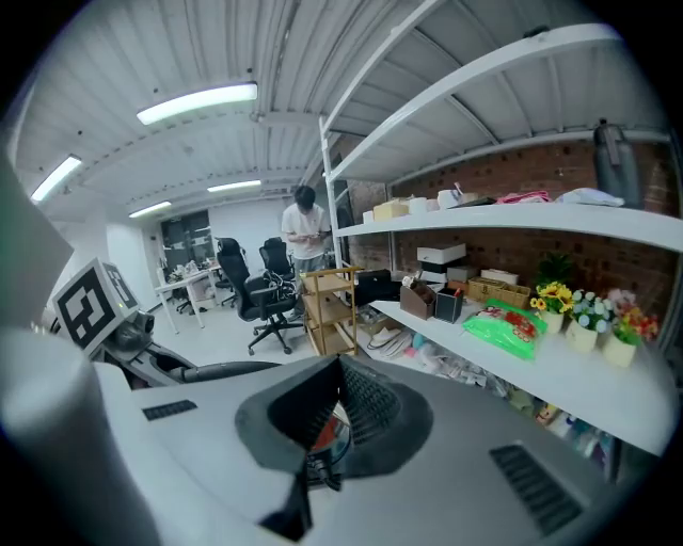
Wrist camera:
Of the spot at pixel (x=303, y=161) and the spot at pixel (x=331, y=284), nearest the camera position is the spot at pixel (x=331, y=284).
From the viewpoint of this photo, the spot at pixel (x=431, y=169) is 912 mm away.
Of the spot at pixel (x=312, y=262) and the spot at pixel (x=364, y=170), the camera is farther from the spot at pixel (x=312, y=262).
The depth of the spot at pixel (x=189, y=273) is 2271 mm.
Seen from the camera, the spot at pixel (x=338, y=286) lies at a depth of 1022 mm.
